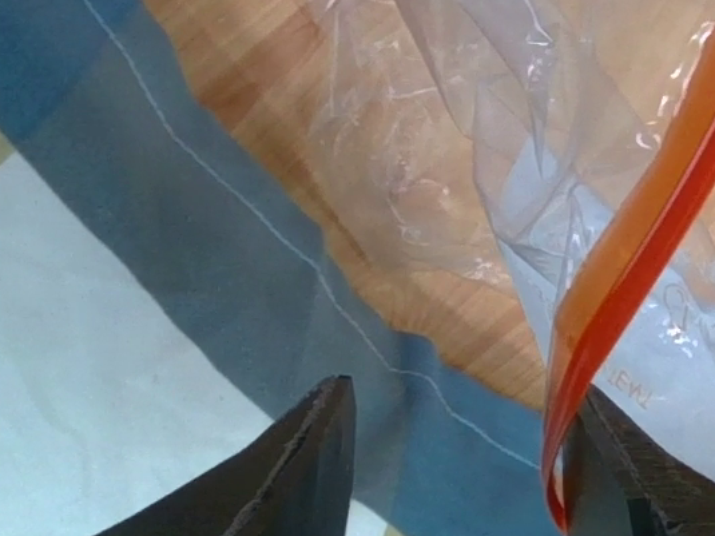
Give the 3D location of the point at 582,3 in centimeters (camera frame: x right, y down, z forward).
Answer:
(8.4, -9.8, 31.6)

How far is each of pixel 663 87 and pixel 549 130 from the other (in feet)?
0.162

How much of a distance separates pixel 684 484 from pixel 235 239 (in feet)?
0.512

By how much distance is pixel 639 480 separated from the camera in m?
0.094

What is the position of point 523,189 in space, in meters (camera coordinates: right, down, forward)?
(0.065, -0.031, 0.333)

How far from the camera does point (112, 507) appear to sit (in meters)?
0.191

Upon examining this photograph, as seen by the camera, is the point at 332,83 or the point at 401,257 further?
the point at 401,257

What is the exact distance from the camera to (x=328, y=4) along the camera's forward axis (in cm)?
30.0

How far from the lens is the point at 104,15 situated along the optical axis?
8.49 inches

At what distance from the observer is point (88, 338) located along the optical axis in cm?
18.8

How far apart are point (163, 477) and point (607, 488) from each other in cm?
12.5

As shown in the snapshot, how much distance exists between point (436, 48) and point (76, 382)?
0.183m

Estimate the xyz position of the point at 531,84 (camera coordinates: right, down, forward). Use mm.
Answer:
(66, -69, 321)

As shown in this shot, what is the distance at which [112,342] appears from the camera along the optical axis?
7.50 inches

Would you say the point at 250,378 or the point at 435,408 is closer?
the point at 250,378

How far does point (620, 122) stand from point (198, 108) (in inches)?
6.71

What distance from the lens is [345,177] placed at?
1.050 feet

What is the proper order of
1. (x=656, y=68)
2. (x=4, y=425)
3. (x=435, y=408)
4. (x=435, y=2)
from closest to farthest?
1. (x=4, y=425)
2. (x=435, y=408)
3. (x=435, y=2)
4. (x=656, y=68)

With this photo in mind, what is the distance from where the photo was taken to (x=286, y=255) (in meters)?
0.249

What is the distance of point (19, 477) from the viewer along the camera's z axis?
181 millimetres

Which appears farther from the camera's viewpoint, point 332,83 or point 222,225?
point 332,83

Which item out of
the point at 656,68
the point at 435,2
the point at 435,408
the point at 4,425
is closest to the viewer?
the point at 4,425
